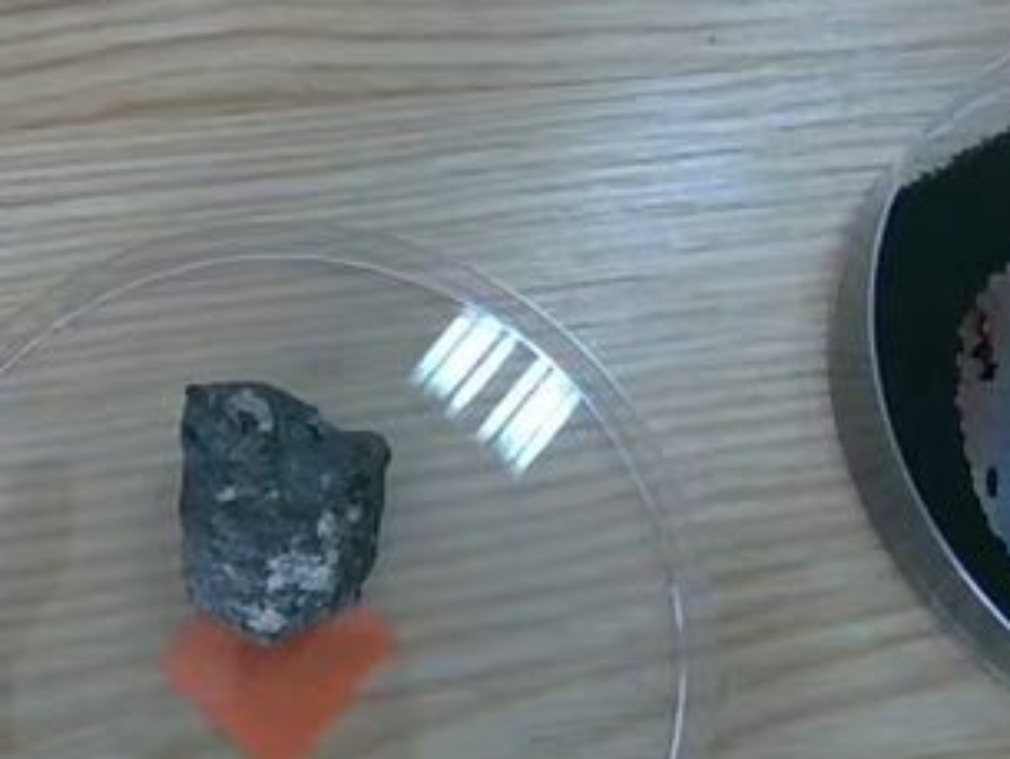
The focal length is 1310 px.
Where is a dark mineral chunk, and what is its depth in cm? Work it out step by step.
Position in the image: (286, 488)
Opposite edges: (278, 638), (288, 396)
Size in pixels = √((288 − 278)² + (638 − 396)²) = 242 px
Real size ≈ 2.6 cm
Depth = focal length × real size / size in pixels = 1310 × 2.6 / 242 = 14.1 cm
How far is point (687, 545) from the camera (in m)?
0.153
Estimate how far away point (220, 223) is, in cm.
16.4
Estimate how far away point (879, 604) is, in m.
0.151
